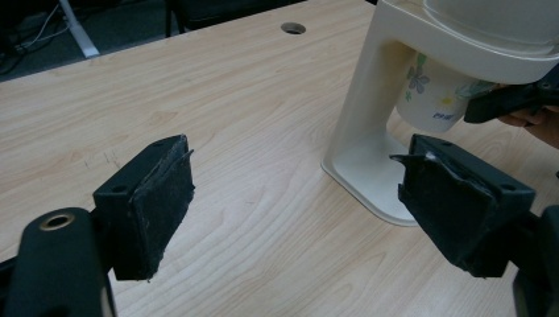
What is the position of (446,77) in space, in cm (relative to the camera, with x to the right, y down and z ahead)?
(12.1, -5.8, 20.4)

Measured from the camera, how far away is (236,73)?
0.441 metres

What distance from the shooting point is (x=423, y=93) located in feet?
0.734

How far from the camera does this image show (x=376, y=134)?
0.348m

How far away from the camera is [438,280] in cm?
26.3

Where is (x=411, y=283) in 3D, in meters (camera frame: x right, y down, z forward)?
(0.122, 0.114, 0.259)

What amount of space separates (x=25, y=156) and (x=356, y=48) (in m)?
0.518

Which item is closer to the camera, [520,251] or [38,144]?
[520,251]

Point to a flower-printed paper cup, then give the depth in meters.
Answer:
(427,93), 0.221 meters

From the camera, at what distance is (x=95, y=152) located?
31.9 cm

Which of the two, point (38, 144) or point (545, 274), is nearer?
point (545, 274)

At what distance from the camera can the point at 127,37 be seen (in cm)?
165.9

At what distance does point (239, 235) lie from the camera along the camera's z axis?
272mm

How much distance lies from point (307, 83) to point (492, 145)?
275mm

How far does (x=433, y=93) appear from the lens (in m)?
0.218

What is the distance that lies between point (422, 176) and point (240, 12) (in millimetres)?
1199

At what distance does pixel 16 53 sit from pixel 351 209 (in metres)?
1.882
